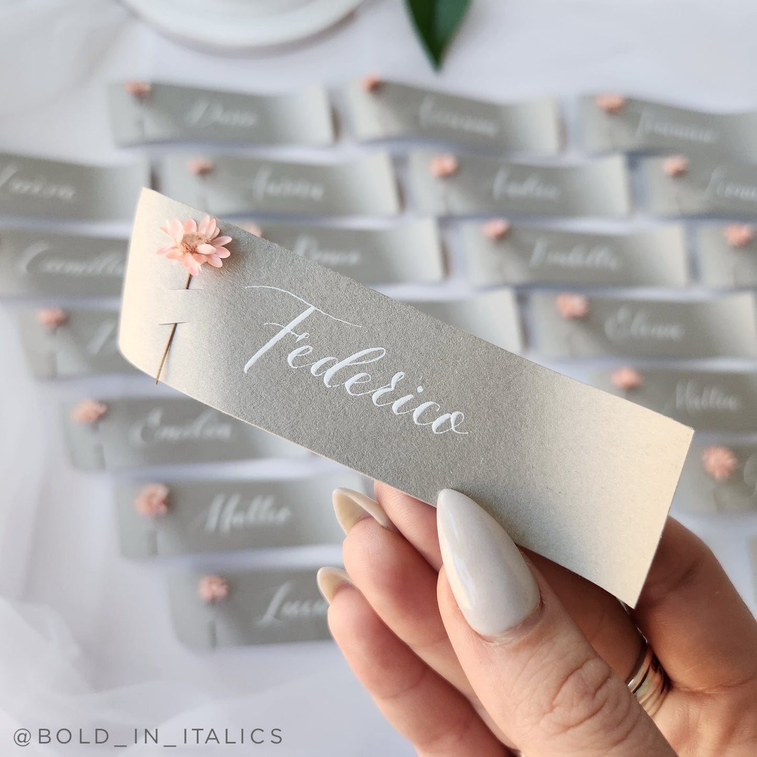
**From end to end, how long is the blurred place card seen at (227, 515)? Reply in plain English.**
Physically, the blurred place card seen at (227, 515) is about 8cm in length.

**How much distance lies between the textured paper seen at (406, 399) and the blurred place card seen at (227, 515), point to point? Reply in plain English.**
The 3D distance between the textured paper seen at (406, 399) and the blurred place card seen at (227, 515) comes to 16cm.

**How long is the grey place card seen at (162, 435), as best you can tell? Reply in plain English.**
The estimate for the length of the grey place card seen at (162, 435) is 8cm.

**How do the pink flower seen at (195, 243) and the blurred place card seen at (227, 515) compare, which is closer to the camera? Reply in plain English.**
Measured from the camera, the closer of the pink flower seen at (195, 243) and the blurred place card seen at (227, 515) is the pink flower.

